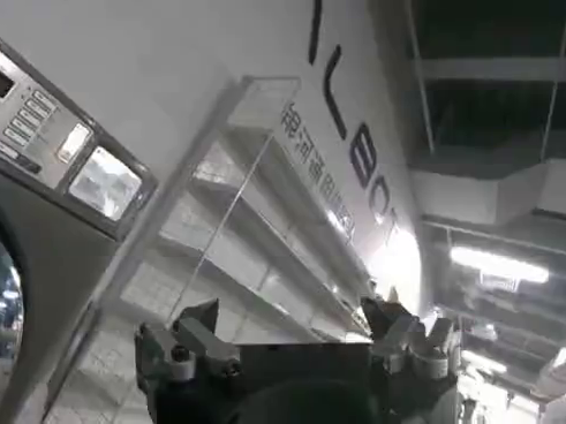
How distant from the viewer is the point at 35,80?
47.2 centimetres

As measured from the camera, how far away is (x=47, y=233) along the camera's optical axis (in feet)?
1.709

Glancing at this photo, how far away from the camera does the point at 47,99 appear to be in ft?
1.603

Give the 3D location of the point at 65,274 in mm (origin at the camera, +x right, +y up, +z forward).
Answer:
(-322, -92, 552)

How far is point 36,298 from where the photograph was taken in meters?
0.523

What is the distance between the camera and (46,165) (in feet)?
1.646

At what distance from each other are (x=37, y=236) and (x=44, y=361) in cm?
18.9

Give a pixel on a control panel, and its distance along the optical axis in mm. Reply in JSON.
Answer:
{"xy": [7, 104], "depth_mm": 451}

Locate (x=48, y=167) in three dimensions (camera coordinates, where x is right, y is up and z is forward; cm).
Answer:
(-31.5, 6.0, 50.5)

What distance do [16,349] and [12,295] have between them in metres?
0.075

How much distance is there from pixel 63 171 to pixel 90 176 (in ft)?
0.136

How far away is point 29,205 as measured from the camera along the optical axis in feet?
1.619

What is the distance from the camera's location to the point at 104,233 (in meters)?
0.598

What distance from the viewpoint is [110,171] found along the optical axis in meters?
0.587

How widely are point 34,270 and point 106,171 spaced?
174mm
